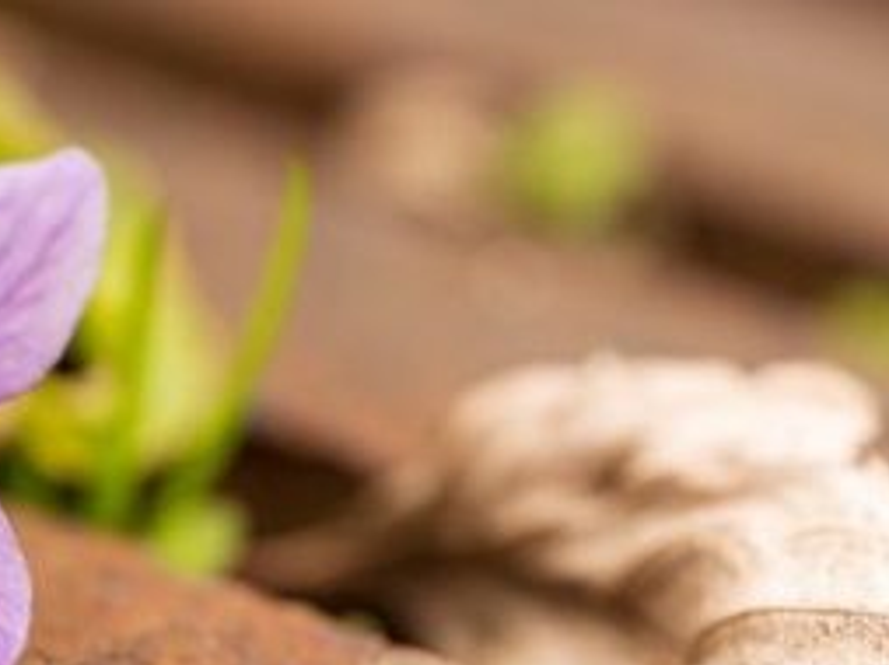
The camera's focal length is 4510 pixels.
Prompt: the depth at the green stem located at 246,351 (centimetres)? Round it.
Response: 20

